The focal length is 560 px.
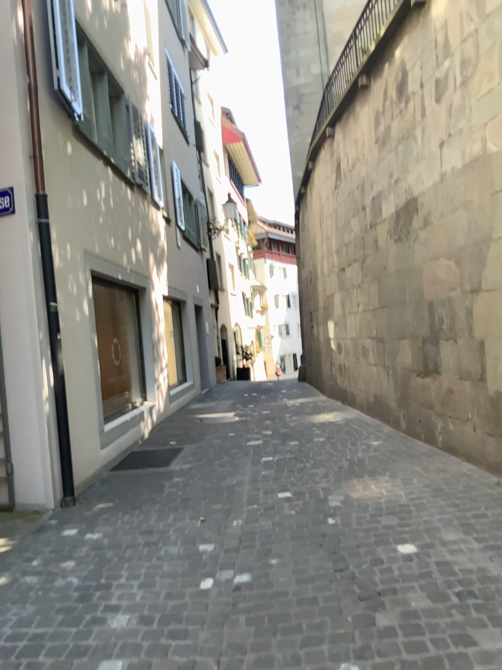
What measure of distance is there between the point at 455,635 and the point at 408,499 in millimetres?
1644

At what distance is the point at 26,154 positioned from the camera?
448 centimetres

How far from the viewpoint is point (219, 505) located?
4164 mm

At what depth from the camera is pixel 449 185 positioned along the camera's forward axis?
456cm

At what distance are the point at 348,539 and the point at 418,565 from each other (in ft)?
1.70

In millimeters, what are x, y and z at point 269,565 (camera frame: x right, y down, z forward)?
(94, 1263, 3031)

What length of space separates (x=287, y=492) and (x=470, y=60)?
11.7 ft

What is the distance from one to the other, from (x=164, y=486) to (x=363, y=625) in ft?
8.93

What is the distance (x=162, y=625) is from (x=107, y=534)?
1337mm

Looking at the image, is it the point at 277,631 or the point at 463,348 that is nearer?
the point at 277,631

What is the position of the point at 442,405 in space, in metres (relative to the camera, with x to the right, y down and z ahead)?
(1.68, 0.64, 4.93)

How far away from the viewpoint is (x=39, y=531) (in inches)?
153

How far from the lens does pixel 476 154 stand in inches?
162

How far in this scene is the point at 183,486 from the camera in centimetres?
474

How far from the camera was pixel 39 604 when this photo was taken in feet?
9.05

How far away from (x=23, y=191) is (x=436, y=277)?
3.49 metres

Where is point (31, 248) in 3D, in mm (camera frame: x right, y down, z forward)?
(-1757, -672, 4434)

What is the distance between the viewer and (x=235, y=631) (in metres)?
2.44

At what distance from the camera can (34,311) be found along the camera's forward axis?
4414 millimetres
